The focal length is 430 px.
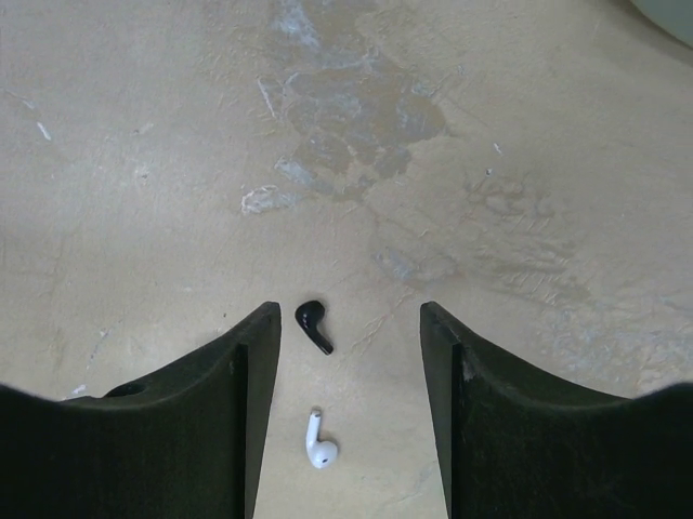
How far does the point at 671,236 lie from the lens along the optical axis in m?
0.24

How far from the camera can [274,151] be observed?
0.727 feet

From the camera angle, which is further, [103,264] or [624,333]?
[624,333]

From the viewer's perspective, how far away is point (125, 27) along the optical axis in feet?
0.68

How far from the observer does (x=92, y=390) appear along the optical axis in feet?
0.78

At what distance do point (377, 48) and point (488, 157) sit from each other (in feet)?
0.27

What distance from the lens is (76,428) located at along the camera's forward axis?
45 mm

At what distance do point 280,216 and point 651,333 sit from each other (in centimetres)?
22.7

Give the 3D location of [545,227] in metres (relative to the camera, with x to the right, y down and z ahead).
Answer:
(0.107, -0.021, 0.236)

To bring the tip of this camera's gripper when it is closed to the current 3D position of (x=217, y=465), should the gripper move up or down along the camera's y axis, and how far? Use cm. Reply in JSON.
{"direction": "down", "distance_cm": 2.2}

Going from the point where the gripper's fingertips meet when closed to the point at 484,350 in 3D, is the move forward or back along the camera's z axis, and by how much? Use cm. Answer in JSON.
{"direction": "back", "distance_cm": 5.2}

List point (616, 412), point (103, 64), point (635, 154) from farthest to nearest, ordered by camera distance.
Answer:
1. point (635, 154)
2. point (103, 64)
3. point (616, 412)

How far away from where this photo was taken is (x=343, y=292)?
0.775 feet

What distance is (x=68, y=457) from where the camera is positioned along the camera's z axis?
0.146 feet

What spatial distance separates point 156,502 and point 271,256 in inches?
6.82

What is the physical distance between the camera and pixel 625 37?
220 mm

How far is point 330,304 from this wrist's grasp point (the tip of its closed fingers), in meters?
0.09

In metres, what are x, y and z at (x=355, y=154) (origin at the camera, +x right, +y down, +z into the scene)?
(0.001, -0.058, 0.224)

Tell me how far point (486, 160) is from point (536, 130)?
0.03 metres

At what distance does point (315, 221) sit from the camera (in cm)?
22.9

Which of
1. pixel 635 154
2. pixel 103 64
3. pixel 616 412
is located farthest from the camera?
pixel 635 154

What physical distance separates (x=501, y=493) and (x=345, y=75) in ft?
0.66

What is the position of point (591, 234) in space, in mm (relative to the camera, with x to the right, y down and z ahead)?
(134, -18, 238)

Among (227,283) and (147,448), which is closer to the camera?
(147,448)

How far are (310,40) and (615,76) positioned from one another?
16.2 centimetres

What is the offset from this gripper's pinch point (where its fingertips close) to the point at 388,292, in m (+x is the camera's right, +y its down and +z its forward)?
(0.020, -0.001, 0.088)

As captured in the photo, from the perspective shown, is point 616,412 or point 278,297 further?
point 278,297
